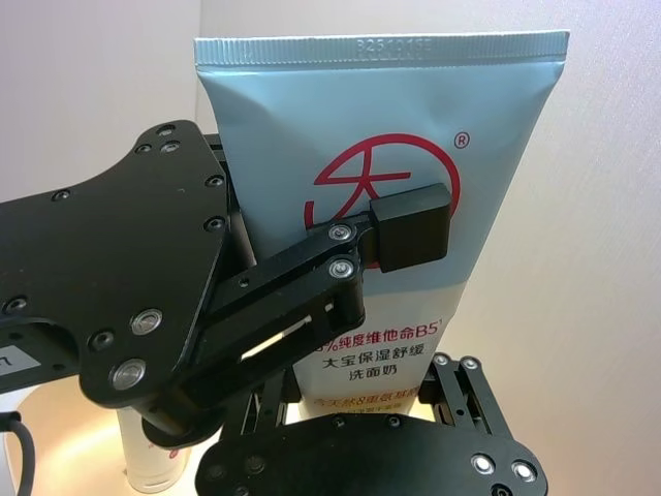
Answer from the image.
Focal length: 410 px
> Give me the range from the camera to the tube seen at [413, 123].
around 3.4 inches
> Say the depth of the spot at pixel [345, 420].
around 4.8 inches
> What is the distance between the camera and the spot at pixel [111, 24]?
around 22.8 inches
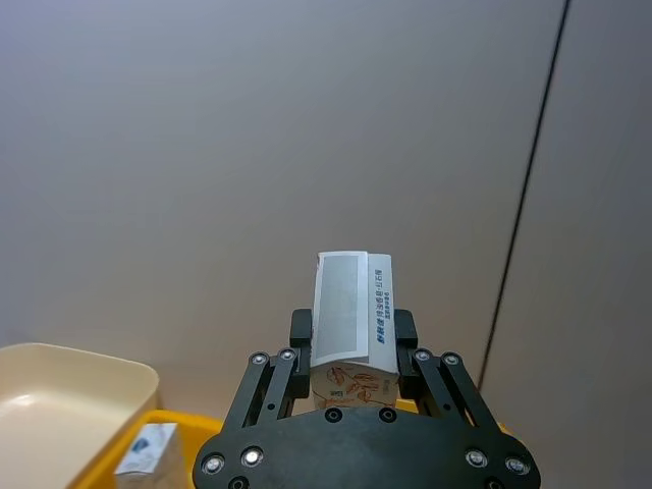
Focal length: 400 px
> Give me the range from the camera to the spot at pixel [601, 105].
around 13.8 inches
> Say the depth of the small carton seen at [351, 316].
around 6.3 inches
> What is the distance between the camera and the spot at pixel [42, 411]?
around 21.2 inches
